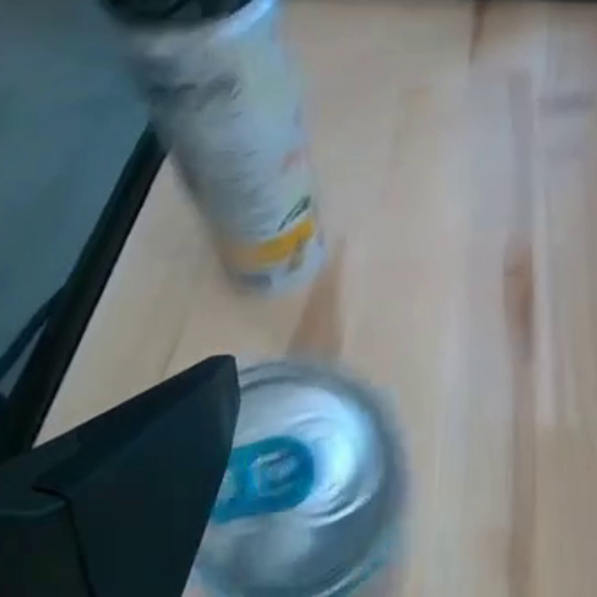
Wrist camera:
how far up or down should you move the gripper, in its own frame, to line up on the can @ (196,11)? up 7.2 centimeters
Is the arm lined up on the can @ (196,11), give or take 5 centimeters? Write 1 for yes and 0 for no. 0
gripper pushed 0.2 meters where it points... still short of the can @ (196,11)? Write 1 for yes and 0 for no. 0
